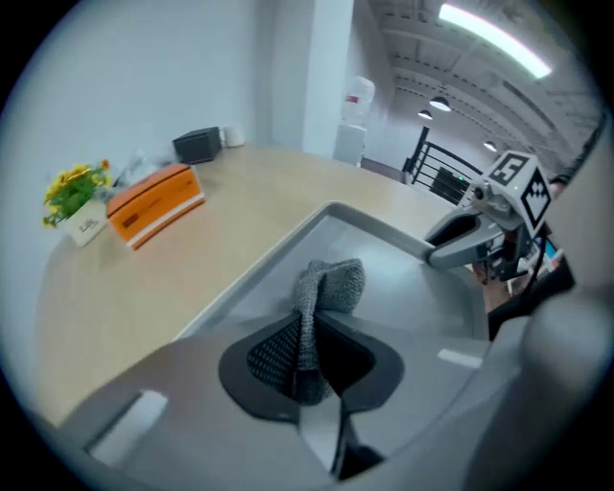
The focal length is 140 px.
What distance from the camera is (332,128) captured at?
100.7cm

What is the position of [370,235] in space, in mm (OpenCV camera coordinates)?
(88, -10, 189)

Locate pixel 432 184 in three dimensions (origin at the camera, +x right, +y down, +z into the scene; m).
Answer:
(2.693, -1.255, 2.404)

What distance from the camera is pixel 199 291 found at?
5.12 inches

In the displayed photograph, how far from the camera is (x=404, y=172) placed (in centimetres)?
309.2

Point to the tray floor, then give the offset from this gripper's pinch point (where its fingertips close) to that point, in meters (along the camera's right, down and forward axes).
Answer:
(412,308), offset (0.101, 0.015, 0.013)

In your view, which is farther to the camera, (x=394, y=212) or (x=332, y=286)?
(x=394, y=212)

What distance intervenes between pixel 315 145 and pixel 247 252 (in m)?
1.040

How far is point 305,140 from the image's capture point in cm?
79.7

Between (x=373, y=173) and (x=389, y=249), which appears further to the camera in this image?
(x=373, y=173)

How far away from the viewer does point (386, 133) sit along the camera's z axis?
2.860 m

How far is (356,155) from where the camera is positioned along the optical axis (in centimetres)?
127.7

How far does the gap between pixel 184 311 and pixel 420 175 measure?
148.79 inches

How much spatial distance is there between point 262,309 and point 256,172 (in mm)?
342

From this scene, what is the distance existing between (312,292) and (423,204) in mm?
385

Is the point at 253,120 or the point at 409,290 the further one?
the point at 253,120

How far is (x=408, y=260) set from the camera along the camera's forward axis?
165 millimetres

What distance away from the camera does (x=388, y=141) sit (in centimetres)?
295.8

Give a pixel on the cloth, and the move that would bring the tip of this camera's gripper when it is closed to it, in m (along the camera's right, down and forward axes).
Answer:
[330, 283], offset (0.011, -0.020, 0.006)
